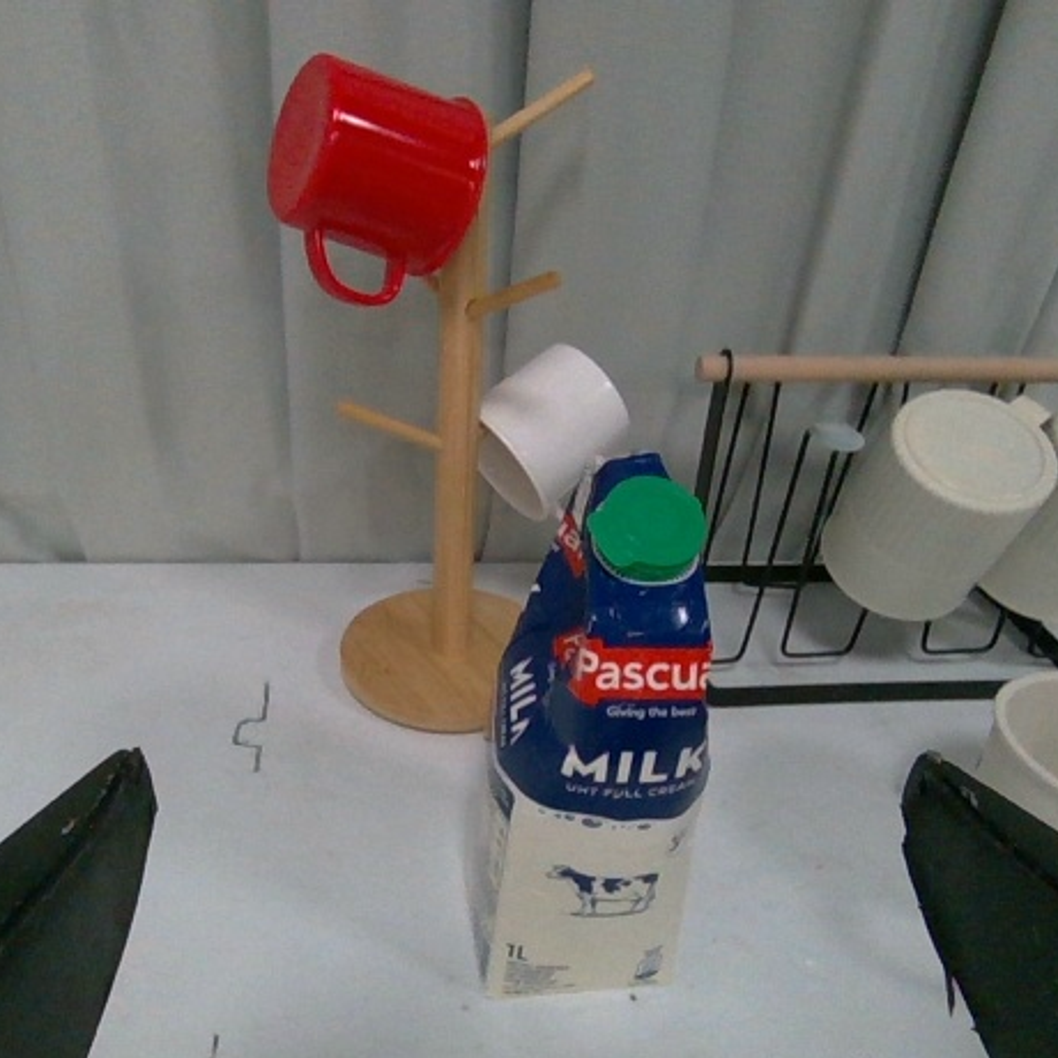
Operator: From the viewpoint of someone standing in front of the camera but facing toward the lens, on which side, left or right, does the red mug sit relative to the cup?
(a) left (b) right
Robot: b
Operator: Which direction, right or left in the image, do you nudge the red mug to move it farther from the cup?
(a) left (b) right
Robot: a
